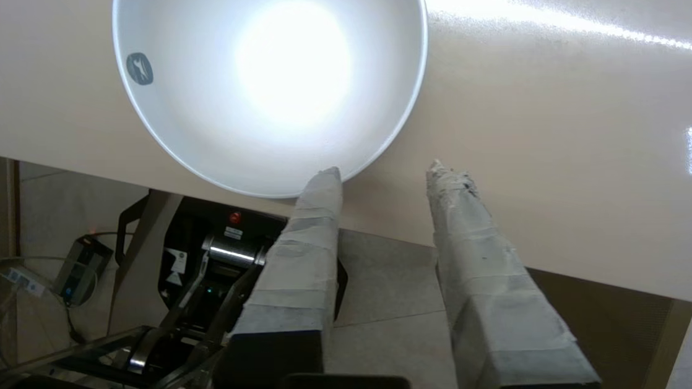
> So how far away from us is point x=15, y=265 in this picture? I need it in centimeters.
131.3 centimeters or so.
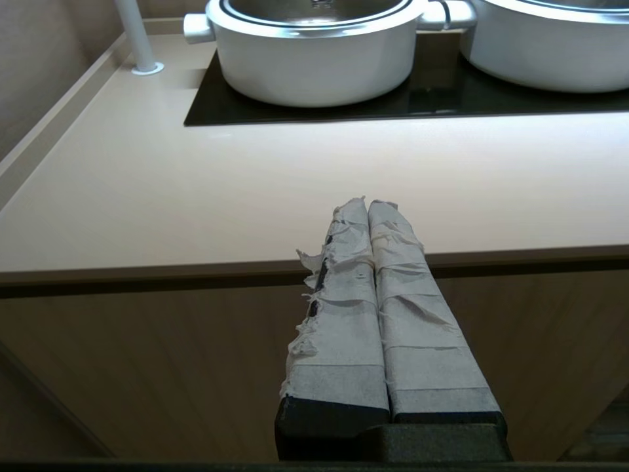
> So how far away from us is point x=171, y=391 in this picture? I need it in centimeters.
59.6 centimeters or so.
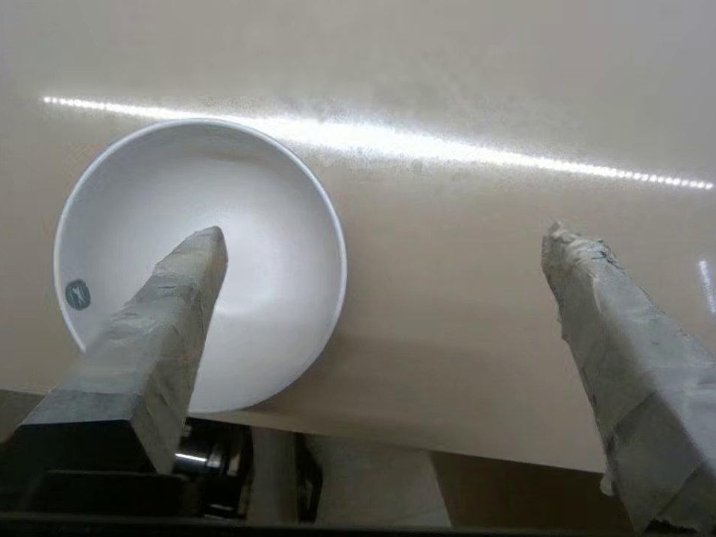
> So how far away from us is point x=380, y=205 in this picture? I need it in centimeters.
24.7 centimeters or so.
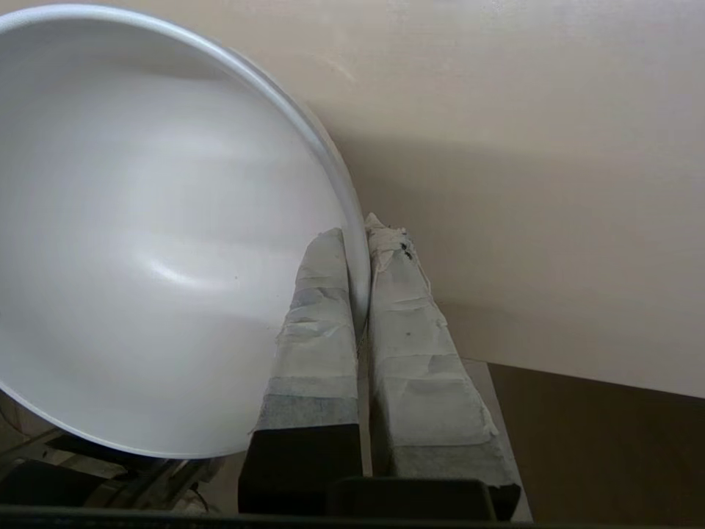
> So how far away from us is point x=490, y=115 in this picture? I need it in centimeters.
17.7 centimeters or so.
